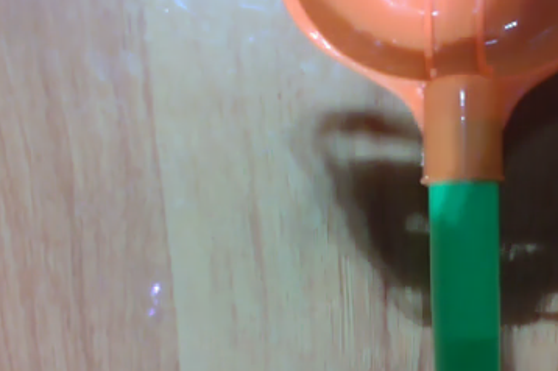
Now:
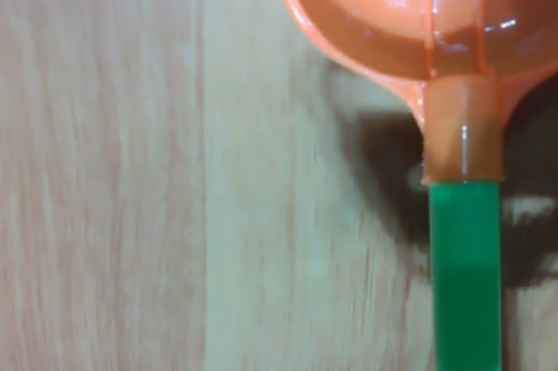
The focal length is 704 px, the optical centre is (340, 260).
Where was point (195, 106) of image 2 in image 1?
[145, 114]
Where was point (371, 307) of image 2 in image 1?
[351, 320]
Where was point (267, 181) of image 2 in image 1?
[227, 189]
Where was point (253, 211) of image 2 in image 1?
[215, 223]
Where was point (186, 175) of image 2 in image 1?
[142, 189]
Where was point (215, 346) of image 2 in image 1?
out of view
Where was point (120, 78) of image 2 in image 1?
[66, 91]
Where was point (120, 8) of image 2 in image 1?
[59, 17]
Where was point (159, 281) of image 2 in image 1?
[126, 306]
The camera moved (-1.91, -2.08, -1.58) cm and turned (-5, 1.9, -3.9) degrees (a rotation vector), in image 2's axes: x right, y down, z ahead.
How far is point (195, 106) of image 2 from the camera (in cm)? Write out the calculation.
Match in image 1: (145, 114)
Lens distortion: small
Without the rotation = (145, 114) rotated by (5, -1.9, 3.9) degrees = (128, 33)
Parallax in y = 33 - 106 = -73 px
Pixels from centre = 33 - 260 = -227 px
Depth = (focal length × move down - pixels from centre × move ahead) / parallax = (704 × (-2.08) - (-227) × (-1.58)) / (-73) = (-1464.32 - 358.66) / (-73) = -1822.98 / (-73) = 25.0 cm
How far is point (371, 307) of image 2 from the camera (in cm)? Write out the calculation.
Match in image 1: (351, 320)
Lens distortion: small
Without the rotation = (351, 320) rotated by (5, -1.9, 3.9) degrees = (326, 258)
Parallax in y = 258 - 307 = -49 px
Pixels from centre = 258 - 260 = -2 px
Depth = (focal length × move down - pixels from centre × move ahead) / parallax = (704 × (-2.08) - (-2) × (-1.58)) / (-49) = (-1464.32 - 3.16) / (-49) = -1467.48 / (-49) = 29.9 cm
